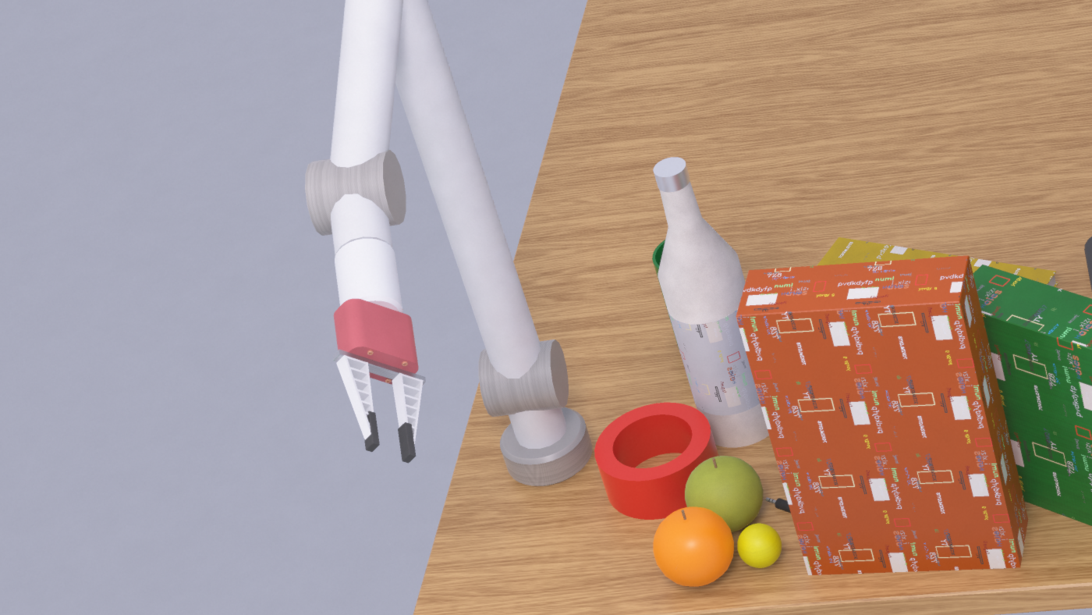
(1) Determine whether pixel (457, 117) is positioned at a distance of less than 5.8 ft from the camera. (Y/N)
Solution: N
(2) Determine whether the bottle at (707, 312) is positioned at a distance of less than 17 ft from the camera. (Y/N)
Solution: Y
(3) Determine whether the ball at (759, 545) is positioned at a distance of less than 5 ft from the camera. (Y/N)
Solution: N
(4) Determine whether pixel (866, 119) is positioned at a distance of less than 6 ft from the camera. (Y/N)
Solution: N
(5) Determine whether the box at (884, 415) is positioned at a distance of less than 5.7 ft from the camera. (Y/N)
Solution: N
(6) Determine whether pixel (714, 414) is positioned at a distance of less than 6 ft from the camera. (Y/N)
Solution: N
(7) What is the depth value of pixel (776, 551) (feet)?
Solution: 9.7 ft
